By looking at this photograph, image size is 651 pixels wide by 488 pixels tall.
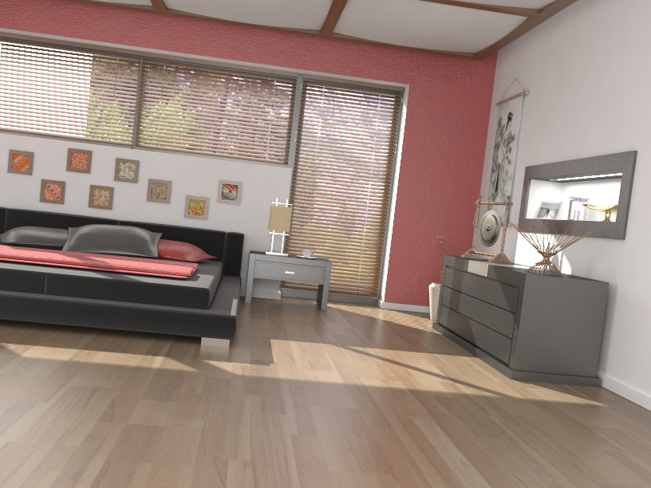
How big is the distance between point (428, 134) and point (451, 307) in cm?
199

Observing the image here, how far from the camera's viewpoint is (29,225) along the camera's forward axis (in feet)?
19.7

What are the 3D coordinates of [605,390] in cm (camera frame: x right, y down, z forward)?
(159, 83, 398)

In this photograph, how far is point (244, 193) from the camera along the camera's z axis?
638 cm

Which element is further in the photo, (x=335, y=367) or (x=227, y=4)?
(x=227, y=4)

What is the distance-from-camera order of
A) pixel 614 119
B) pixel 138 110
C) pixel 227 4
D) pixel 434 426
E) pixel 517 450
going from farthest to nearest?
pixel 138 110, pixel 227 4, pixel 614 119, pixel 434 426, pixel 517 450

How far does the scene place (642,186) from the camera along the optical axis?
393cm

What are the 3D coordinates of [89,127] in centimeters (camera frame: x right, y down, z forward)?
(-214, -105, 647)

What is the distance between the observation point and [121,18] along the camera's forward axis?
20.6 feet

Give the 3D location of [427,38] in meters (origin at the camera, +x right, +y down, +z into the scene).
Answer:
(0.82, -1.66, 5.77)

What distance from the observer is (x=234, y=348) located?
401 cm

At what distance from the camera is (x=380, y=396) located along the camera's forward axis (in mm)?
3256

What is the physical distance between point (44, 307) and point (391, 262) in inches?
139

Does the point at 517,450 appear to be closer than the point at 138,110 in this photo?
Yes

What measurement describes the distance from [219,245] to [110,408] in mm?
3616

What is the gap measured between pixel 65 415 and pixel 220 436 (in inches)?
21.9

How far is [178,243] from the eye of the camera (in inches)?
226

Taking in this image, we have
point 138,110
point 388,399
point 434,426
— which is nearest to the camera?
point 434,426

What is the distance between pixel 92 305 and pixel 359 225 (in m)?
3.40

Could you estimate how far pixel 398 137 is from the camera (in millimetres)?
6814

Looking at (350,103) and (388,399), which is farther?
(350,103)

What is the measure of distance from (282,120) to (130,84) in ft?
4.65

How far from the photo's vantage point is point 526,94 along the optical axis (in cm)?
581
